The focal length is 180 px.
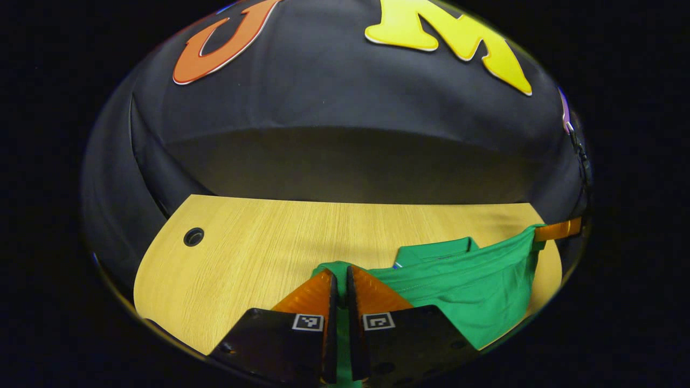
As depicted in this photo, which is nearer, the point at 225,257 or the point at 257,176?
the point at 225,257

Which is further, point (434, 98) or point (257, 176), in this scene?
point (257, 176)

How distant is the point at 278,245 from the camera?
9.31 inches

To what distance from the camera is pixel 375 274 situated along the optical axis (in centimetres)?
19.3

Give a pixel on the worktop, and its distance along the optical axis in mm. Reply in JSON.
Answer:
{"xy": [259, 253], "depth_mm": 221}

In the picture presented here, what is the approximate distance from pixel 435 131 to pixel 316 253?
0.265 meters

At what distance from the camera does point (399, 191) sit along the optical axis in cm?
29.6

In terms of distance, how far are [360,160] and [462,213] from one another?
9.76 inches

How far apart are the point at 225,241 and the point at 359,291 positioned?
24.7cm

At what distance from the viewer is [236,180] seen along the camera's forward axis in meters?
0.297

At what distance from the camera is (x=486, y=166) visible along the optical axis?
0.791ft

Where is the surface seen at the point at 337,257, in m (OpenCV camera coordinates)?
(-0.008, 0.092, 0.225)

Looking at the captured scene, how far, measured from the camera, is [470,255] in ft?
0.636

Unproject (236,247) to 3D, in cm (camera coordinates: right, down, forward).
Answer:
(-16.9, 8.6, 22.6)

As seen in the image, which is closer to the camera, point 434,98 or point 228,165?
point 434,98

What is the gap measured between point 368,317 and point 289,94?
276 millimetres

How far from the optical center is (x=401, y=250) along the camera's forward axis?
8.87 inches

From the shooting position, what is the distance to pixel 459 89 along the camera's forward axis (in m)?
0.157
